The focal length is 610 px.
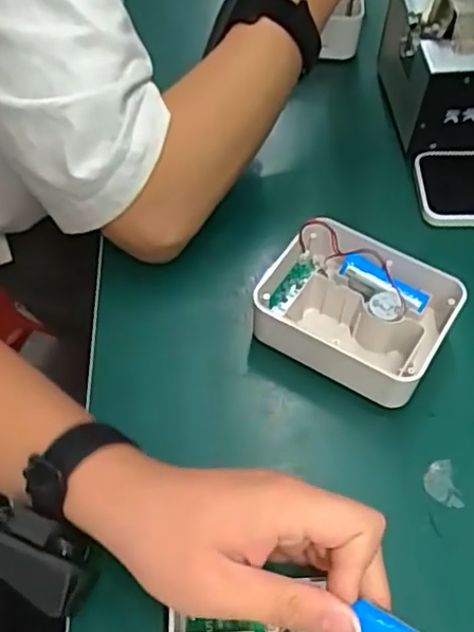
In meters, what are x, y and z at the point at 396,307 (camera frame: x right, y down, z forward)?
(0.111, -0.001, 0.419)

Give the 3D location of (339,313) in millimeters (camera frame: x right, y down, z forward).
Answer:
(76, 4, 446)

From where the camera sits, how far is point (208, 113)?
1.451ft

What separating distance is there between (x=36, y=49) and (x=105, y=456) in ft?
0.799

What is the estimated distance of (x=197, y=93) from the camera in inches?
17.71

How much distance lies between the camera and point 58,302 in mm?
698

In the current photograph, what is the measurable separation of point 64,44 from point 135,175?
0.079 meters

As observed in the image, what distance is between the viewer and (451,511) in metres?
0.375

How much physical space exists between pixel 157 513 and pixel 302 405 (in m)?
0.175

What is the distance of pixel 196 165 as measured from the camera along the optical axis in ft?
1.451

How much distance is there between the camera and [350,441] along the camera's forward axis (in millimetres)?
403

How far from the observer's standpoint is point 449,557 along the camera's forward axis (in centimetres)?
35.4

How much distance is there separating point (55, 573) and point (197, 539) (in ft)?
0.267

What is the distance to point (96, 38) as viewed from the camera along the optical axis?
1.339 ft

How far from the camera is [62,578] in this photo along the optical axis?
29.0 cm

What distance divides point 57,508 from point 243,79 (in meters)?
0.308

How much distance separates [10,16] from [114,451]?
0.259 metres

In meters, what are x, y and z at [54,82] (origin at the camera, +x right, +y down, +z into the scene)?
(-0.109, -0.134, 0.409)
